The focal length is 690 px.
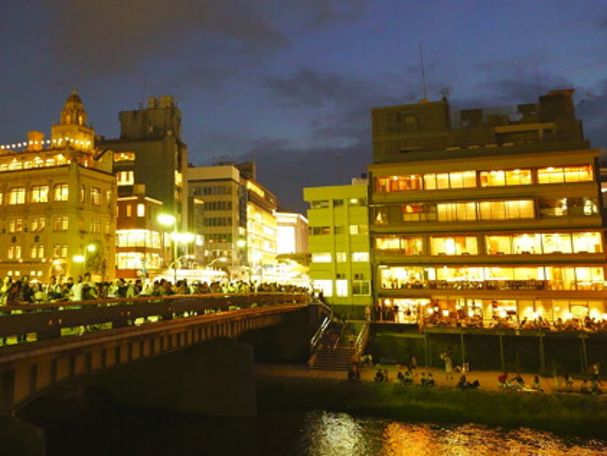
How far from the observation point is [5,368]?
17917mm

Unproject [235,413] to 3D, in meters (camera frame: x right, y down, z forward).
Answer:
(-4.65, 11.79, 45.66)

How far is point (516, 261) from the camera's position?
231 ft

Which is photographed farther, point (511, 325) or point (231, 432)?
point (511, 325)

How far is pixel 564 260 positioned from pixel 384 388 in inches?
1091

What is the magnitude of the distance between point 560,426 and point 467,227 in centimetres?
2956

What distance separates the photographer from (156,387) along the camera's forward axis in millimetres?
46308

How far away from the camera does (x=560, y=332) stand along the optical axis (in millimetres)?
59707

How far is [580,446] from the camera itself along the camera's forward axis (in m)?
41.6

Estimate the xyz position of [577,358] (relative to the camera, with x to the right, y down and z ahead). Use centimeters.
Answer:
(2029, 972, 5932)

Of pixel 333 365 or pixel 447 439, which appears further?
pixel 333 365

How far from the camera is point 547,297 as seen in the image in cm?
6872

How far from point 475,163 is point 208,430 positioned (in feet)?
138

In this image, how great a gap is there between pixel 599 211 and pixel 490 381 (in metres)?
24.7

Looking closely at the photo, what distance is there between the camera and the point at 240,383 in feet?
150

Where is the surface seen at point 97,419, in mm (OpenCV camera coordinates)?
(-13184, 12070, 43422)

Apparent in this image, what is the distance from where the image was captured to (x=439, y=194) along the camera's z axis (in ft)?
240

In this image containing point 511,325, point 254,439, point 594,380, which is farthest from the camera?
point 511,325

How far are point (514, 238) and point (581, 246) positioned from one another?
5.60 meters

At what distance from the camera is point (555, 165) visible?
7160 cm

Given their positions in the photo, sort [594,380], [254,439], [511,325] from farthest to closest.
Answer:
[511,325] → [594,380] → [254,439]

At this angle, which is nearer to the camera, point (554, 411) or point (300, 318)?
point (554, 411)

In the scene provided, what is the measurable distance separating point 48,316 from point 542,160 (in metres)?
60.0
